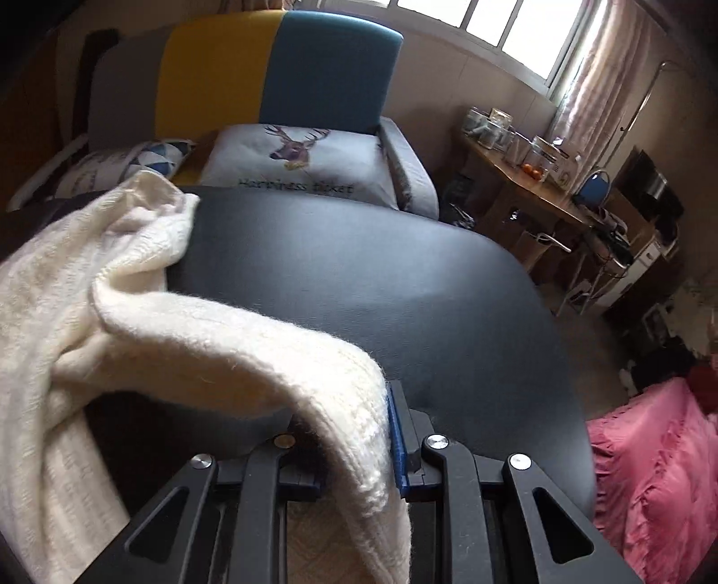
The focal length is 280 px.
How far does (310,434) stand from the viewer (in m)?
0.082

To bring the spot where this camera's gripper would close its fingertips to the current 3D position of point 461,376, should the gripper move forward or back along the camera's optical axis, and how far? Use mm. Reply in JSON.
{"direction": "forward", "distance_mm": 112}

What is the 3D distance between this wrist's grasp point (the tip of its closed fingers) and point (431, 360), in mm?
130

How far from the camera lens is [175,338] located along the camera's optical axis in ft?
0.293

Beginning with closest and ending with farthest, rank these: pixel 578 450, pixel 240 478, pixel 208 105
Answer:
pixel 240 478 < pixel 578 450 < pixel 208 105

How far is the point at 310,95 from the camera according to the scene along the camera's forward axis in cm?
60.5

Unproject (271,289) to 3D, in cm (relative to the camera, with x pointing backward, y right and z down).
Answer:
(-23.8, -7.7, -2.4)

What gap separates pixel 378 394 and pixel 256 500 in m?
0.058

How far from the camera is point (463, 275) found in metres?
0.321

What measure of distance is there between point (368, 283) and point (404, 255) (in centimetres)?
6.8

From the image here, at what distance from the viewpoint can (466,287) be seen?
0.310 metres

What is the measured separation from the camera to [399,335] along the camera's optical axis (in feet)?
0.811

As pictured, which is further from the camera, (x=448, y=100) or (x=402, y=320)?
(x=448, y=100)

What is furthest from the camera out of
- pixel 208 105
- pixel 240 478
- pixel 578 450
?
pixel 208 105

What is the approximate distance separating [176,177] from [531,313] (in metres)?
0.850

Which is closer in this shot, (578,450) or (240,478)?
(240,478)

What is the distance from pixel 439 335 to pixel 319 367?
0.189 meters

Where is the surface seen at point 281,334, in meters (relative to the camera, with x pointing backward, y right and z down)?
(-0.104, -0.029, 0.007)

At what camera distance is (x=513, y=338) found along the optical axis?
0.288 m

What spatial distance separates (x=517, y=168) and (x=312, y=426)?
1090 mm

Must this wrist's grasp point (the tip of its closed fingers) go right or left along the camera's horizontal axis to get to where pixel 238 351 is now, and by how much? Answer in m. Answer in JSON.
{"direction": "left", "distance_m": 0.042}

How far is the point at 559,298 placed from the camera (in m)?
1.326

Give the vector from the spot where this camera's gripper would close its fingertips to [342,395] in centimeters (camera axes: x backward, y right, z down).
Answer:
(4.3, -0.6, -1.1)

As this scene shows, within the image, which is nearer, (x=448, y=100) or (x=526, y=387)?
(x=526, y=387)

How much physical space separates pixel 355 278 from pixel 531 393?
0.746 ft

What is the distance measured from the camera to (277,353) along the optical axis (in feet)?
0.308

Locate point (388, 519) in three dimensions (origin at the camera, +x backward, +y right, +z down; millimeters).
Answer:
(-73, 10, 67)
